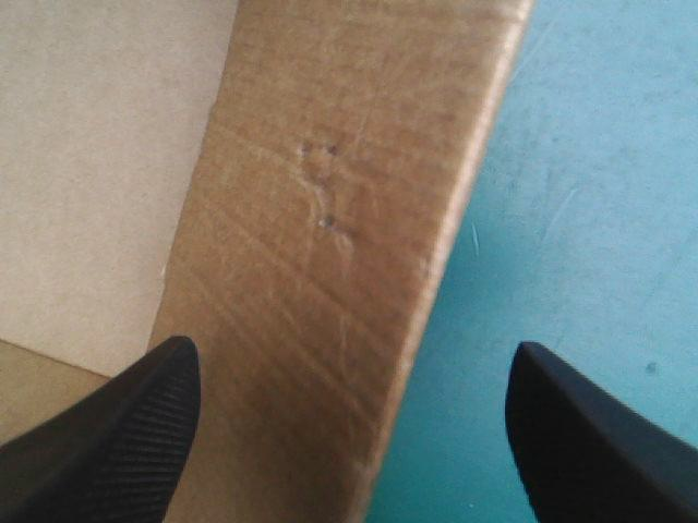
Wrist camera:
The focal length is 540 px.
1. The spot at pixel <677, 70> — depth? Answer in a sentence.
Its depth is about 18.2 centimetres.
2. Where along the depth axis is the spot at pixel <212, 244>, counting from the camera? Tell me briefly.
16.7 centimetres or so.
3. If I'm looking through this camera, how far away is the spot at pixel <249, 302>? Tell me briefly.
13.7 centimetres or so.
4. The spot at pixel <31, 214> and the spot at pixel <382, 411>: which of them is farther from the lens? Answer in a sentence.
The spot at pixel <31, 214> is farther.
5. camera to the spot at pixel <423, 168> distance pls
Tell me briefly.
9.2 centimetres.
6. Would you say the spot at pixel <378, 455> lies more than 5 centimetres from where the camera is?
yes
